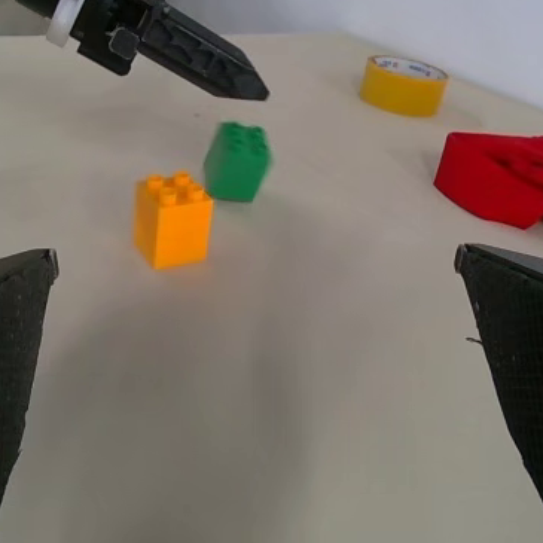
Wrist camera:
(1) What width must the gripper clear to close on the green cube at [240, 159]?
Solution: Roughly 3.9 centimetres.
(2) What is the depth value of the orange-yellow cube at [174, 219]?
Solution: Roughly 30.0 centimetres.
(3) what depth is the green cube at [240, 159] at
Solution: Roughly 33.6 centimetres.
